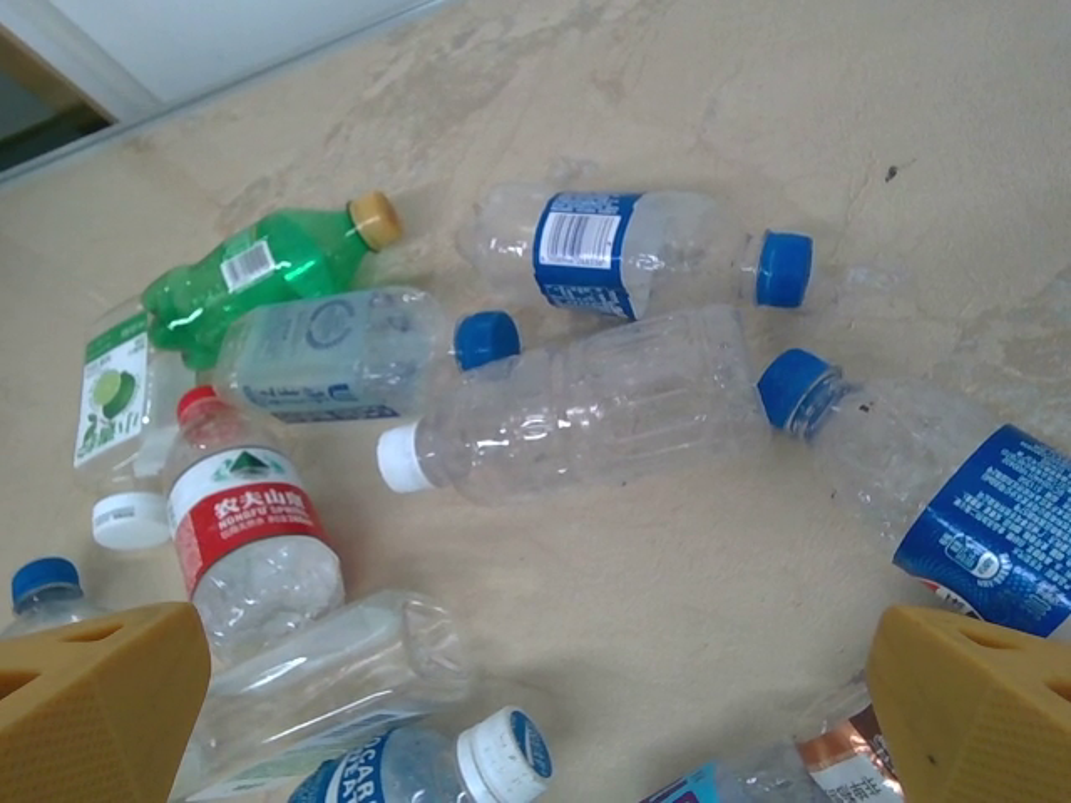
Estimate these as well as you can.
Nudging the green bottle near (298,251) so it sits further from the image's vertical centre line means moving it which way, left or right?

Left

In the camera image, the yellow cap near (377,221) is present on which side of the white cap near (128,519): left or right?

Right

If this scene were split into depth-ordered layers for compositing, would the layer for the white cap near (128,519) sit below the layer for the blue-labelled bottle near (964,497)?

Yes

In a horizontally mirrored copy of this shot, the yellow cap near (377,221) sits on which side of the white cap near (128,519), left or right?

Left

If a finger tracing straight across the picture must touch the blue-labelled bottle near (964,497) before the green bottle near (298,251), does it start from the left or right?

Right

